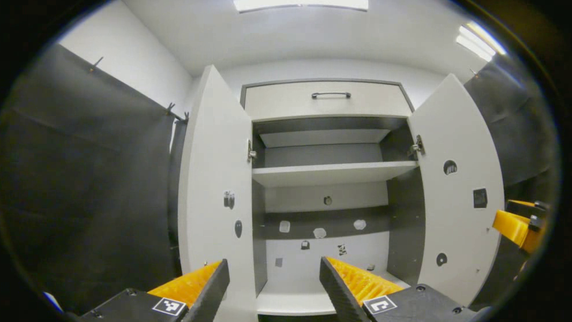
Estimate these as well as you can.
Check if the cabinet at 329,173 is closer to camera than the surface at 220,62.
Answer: yes
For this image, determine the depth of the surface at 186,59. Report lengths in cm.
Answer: around 157.2 centimetres
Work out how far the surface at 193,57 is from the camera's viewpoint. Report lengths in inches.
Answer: around 62.4 inches
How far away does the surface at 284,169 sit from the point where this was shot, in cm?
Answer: around 46.1 centimetres
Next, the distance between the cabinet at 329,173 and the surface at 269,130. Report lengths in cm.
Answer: around 23.1 centimetres
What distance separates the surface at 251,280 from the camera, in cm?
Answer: around 32.3 centimetres
